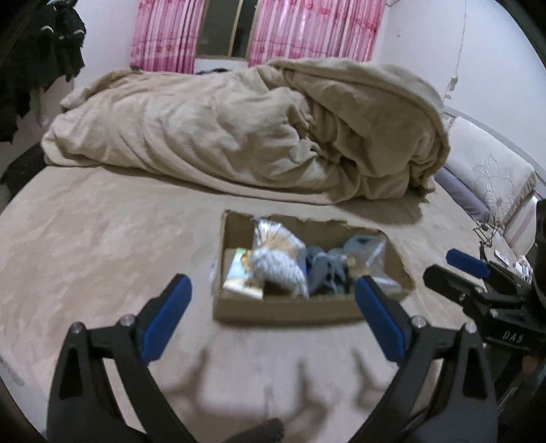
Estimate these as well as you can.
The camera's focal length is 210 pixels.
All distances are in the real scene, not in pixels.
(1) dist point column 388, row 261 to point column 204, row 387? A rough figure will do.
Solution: 30 centimeters
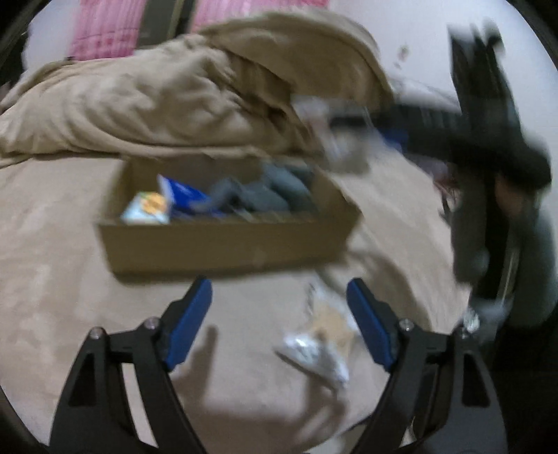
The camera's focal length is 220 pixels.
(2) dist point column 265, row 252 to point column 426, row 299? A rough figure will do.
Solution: 25 centimeters
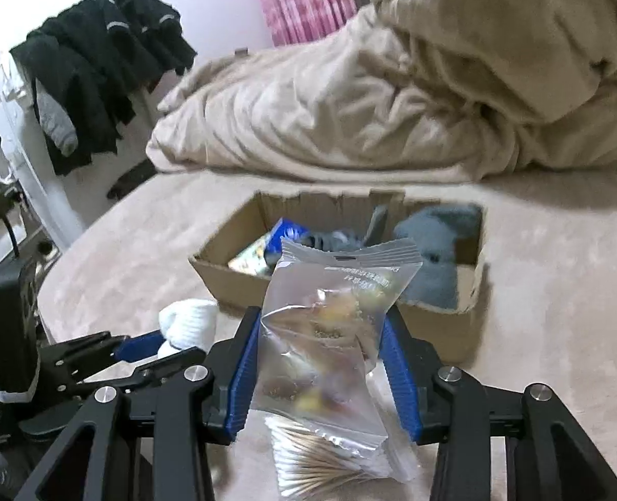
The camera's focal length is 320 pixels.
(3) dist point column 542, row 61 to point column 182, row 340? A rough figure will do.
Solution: 42 centimeters
